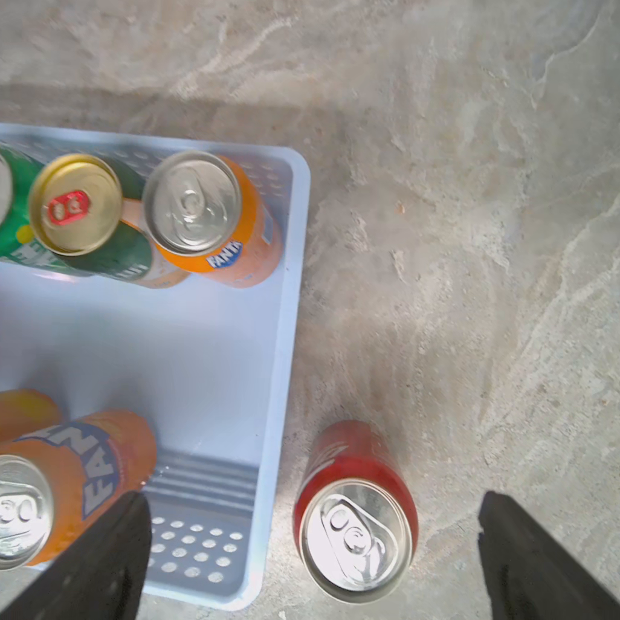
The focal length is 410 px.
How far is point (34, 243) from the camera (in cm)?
25.3
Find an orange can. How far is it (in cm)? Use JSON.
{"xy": [35, 495], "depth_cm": 21.4}
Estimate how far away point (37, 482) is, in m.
0.215
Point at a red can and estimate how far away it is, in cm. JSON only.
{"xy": [357, 525], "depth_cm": 19.9}
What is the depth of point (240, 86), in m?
0.351
